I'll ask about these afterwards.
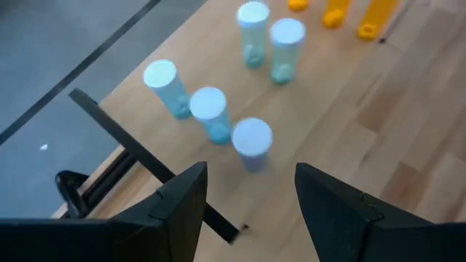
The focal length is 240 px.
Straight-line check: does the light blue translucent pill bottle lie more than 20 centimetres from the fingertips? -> No.
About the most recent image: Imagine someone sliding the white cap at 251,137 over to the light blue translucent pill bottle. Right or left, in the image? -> left
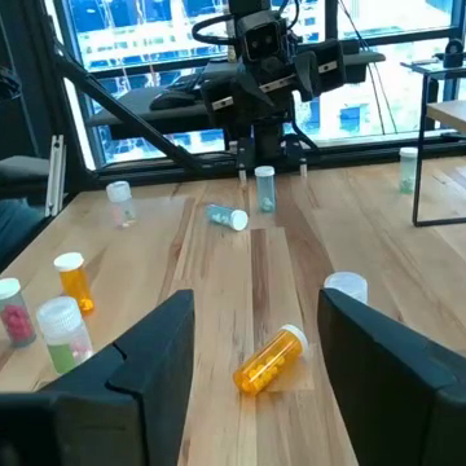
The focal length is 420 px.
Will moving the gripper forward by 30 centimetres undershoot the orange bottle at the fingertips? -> No.
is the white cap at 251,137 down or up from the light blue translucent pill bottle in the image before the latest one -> down
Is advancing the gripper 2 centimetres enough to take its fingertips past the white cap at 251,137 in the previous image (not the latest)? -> No.
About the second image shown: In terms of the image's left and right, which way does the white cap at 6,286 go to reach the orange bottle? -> right
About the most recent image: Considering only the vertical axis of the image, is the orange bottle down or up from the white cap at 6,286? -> down
